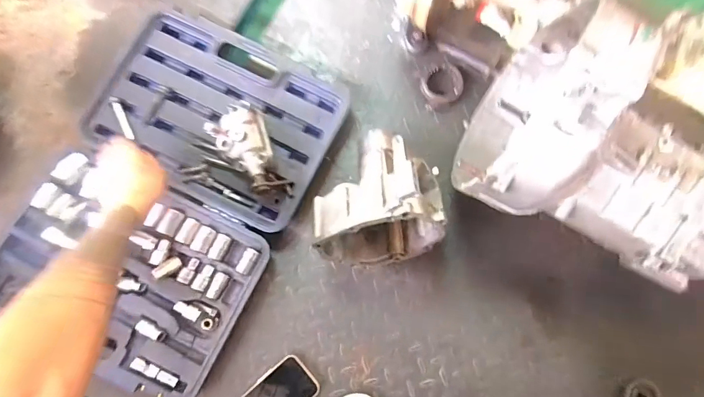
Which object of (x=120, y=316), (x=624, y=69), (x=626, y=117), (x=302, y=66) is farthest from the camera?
(x=302, y=66)

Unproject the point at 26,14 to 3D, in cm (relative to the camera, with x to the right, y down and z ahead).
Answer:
(-59.6, -33.7, 79.2)

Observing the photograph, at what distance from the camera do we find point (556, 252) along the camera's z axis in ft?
2.129

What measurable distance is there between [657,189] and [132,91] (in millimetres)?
799

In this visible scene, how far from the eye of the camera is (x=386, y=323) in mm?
649

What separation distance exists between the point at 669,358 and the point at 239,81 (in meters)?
0.828

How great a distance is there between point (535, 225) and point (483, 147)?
0.156 meters

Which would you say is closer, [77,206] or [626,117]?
[626,117]

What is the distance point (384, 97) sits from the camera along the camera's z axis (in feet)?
2.352

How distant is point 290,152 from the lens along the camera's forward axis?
0.688 meters

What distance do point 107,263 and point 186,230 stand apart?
0.201 metres

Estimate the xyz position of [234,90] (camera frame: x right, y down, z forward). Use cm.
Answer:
(-19.7, -18.2, 70.7)

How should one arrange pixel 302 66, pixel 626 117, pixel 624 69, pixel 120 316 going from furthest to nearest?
pixel 302 66
pixel 120 316
pixel 626 117
pixel 624 69

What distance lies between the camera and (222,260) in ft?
2.087

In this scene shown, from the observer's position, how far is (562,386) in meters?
0.609

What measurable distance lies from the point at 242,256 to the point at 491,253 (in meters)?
0.398

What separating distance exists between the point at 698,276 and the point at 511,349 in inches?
10.98

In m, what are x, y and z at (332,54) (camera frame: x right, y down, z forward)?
(-0.034, -0.257, 0.737)

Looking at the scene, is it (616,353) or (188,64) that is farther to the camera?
(188,64)

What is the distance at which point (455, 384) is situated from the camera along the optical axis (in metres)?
0.624

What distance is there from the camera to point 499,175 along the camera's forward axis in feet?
1.570

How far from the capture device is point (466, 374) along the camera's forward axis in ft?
2.057

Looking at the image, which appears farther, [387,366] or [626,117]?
[387,366]
